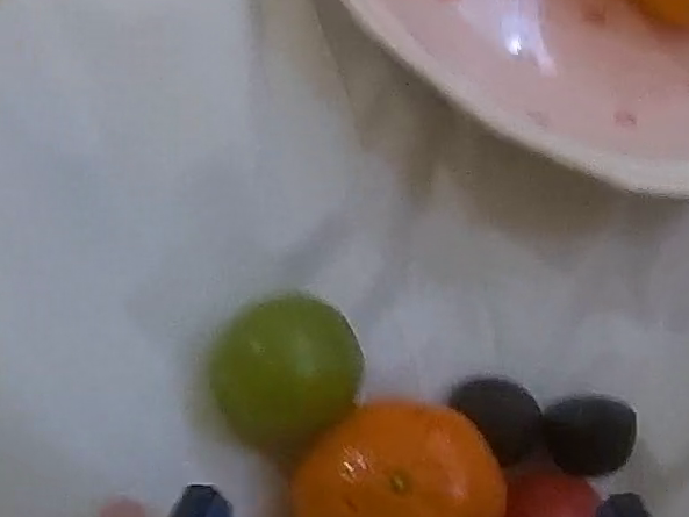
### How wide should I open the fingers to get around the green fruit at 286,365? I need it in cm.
3.2 centimetres

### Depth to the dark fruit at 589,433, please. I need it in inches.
6.5 inches

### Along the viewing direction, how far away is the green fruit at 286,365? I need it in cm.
14.1 centimetres

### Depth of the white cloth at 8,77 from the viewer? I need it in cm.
13.7 centimetres

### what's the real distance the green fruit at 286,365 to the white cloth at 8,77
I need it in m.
0.092 metres

